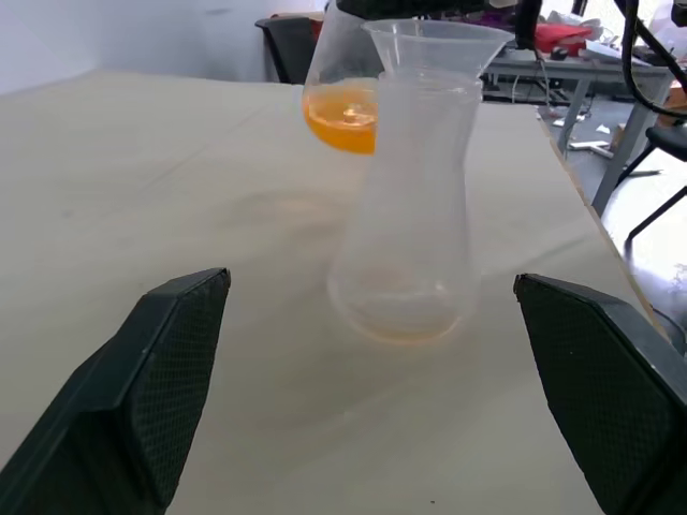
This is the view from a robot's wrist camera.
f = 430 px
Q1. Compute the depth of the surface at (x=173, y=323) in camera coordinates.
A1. About 2.7 in

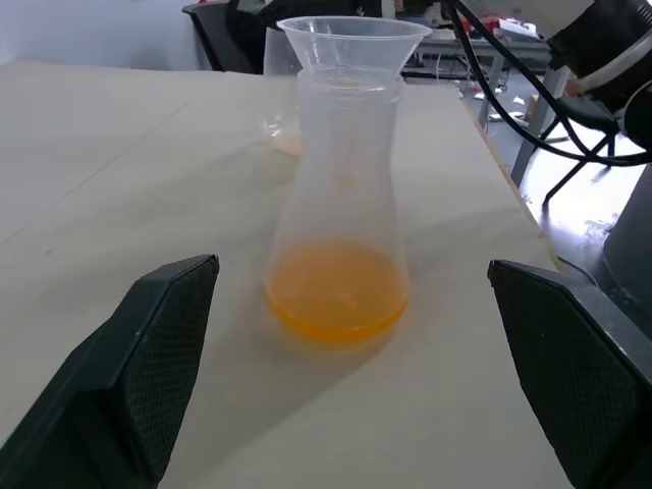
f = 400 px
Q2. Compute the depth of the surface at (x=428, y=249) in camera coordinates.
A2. About 10.6 in

